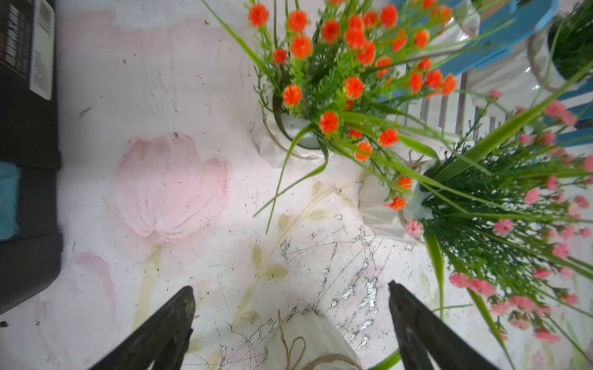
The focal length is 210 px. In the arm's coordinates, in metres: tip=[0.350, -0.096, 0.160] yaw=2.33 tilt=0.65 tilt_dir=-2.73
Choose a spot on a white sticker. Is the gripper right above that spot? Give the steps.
White sticker: pixel (46, 45)
Going straight down, the gripper lands at: (260, 246)
Offset right in the picture ≈ -0.193 m
Offset up in the picture ≈ 0.172 m
Picture right, in the arm's axes = (cos(yaw), sin(yaw)) = (cos(2.33), sin(2.33)) = (-0.688, 0.725)
Picture up, in the arm's axes = (-sin(yaw), cos(yaw)) = (-0.725, -0.688)
Move = offset right × picture right + offset up × picture up = -0.193 × (-0.688, 0.725) + 0.172 × (-0.725, -0.688) = (0.008, -0.258) m
Goal = tip + move = (0.350, -0.096) + (0.008, -0.258) = (0.358, -0.354) m
Distance to move = √(0.008² + (-0.258)²) = 0.258 m
Lined up (within 0.02 m)? 0.258 ≥ 0.02, so no
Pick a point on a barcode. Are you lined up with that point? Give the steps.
Barcode: pixel (46, 13)
Going straight down, the gripper lands at: (260, 246)
Offset right in the picture ≈ -0.196 m
Offset up in the picture ≈ 0.201 m
Picture right, in the arm's axes = (cos(yaw), sin(yaw)) = (cos(2.33), sin(2.33)) = (-0.688, 0.725)
Picture up, in the arm's axes = (-sin(yaw), cos(yaw)) = (-0.725, -0.688)
Move = offset right × picture right + offset up × picture up = -0.196 × (-0.688, 0.725) + 0.201 × (-0.725, -0.688) = (-0.011, -0.280) m
Goal = tip + move = (0.350, -0.096) + (-0.011, -0.280) = (0.339, -0.376) m
Distance to move = √((-0.011)² + (-0.280)²) = 0.280 m
Lined up (within 0.02 m)? 0.280 ≥ 0.02, so no
